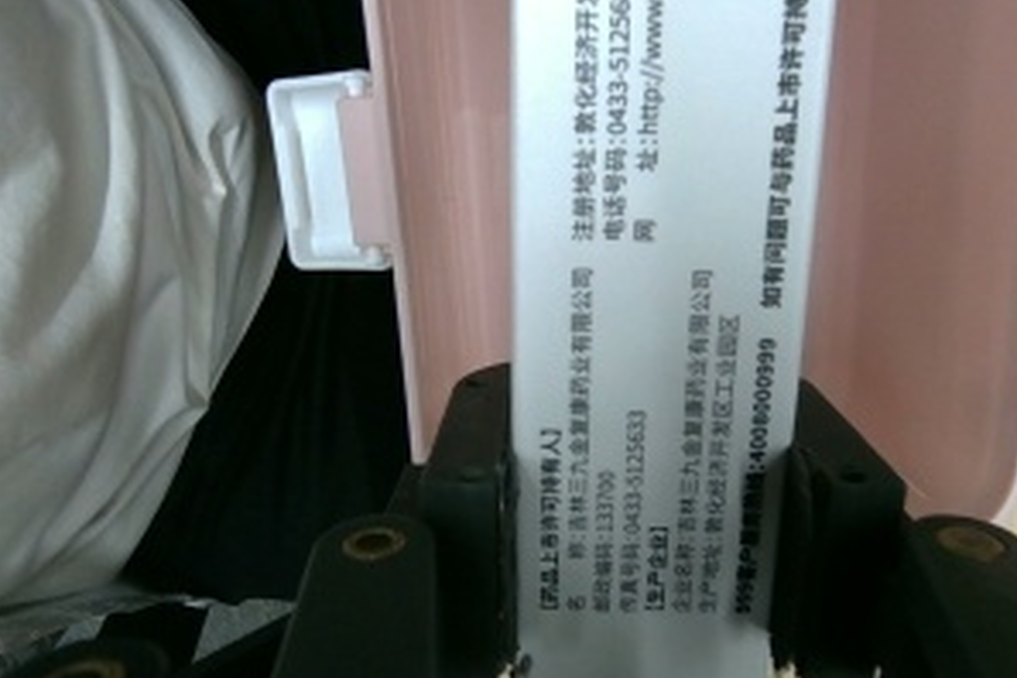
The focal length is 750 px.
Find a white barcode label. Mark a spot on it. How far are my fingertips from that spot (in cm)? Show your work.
Where the fingertips would meet: at (619, 419), depth ≈ 11.2 cm
White barcode label: at (669, 56), depth ≈ 7.3 cm
Forward = object depth − fingertip depth = 7.3 − 11.2 = -3.9 cm
Right of the fingertips ≈ 0.2 cm
Down from the fingertips ≈ -3.8 cm
Total distance = √(forward² + right² + down²) = √((-3.9)² + 0.2² + (-3.8)²) = 5.4 cm
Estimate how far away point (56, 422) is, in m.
0.272
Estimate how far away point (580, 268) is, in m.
0.079
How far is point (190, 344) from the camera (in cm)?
33.7
